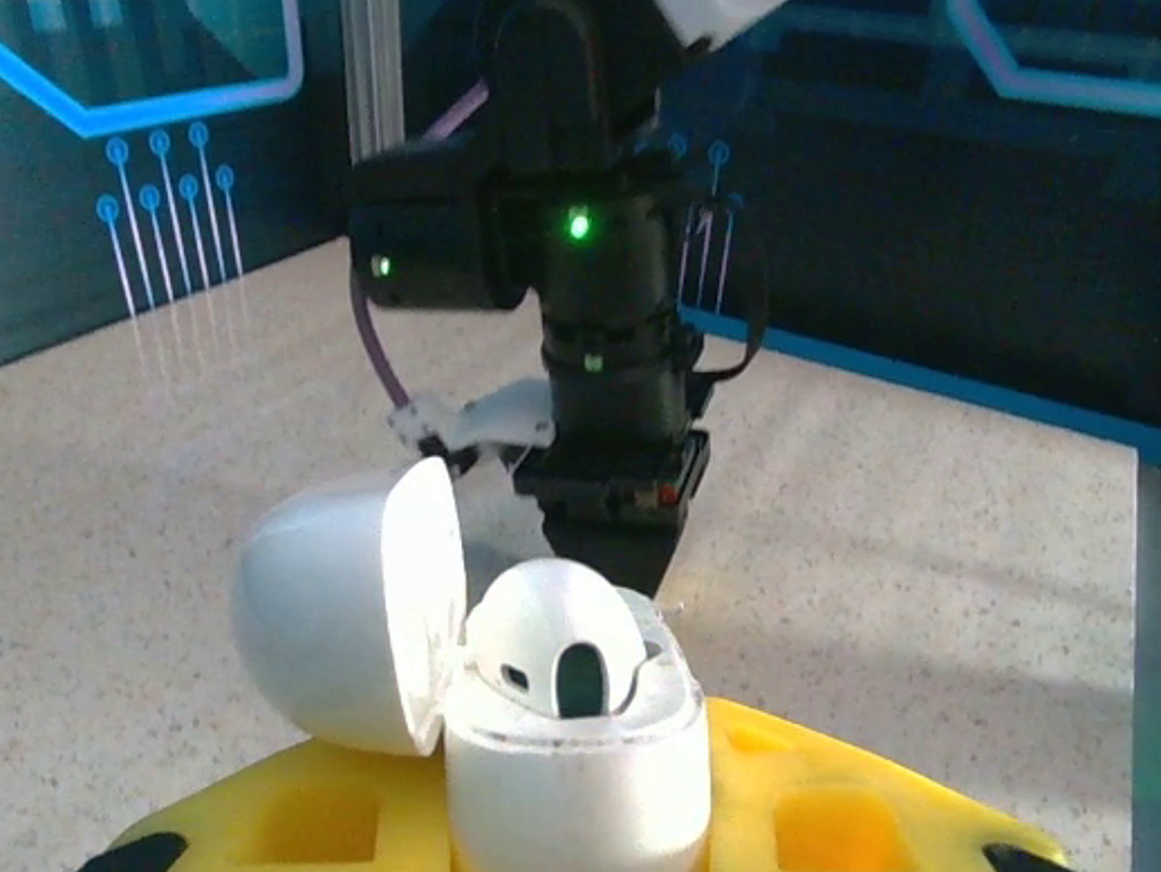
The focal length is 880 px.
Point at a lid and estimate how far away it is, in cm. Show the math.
Pixel: (353, 595)
Opposite edges: (349, 483), (349, 745)
Span in the image = 745 - 483 = 262 px
Real span ~ 1.9 cm
Distance = focal length * real span / span in the image = 880 * 1.9 / 262 = 6.4 cm
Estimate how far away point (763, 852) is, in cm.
6.0
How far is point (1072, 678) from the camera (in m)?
0.40
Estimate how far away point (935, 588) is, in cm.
44.7
